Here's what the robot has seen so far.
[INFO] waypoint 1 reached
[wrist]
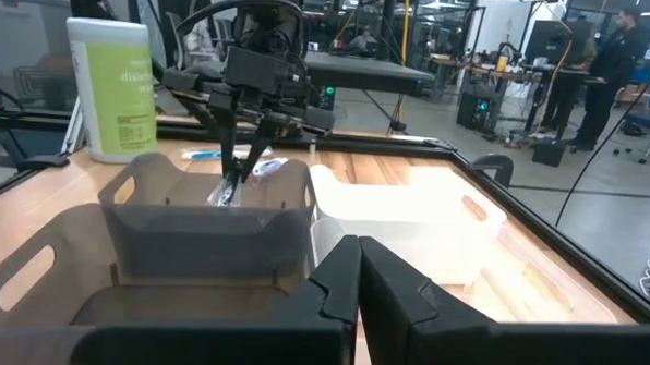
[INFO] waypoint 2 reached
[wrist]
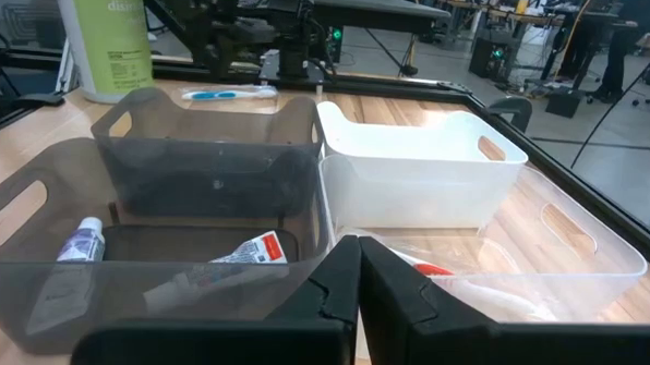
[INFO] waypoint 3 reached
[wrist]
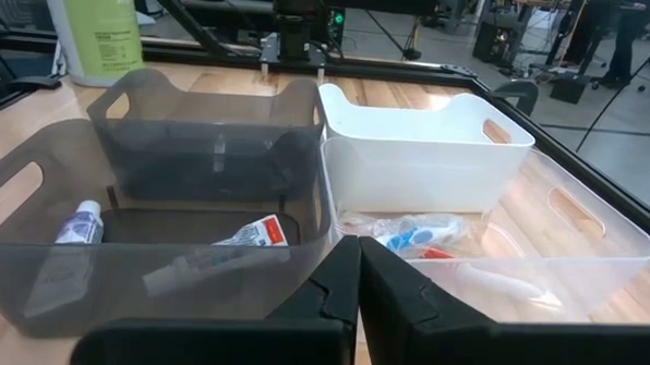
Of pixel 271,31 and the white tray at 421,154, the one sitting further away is pixel 271,31.
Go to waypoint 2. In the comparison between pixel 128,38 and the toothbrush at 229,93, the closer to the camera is pixel 128,38.
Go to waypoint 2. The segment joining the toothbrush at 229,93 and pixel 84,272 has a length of 0.52 m.
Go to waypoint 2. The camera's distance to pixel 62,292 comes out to 0.18 m.
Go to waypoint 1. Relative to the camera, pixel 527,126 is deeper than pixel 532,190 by 1.02 m.
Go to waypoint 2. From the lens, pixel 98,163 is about 0.29 m away.
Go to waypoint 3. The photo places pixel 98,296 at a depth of 0.19 m.
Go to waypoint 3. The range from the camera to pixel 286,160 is 0.31 m.
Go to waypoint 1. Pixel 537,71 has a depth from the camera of 3.63 m.
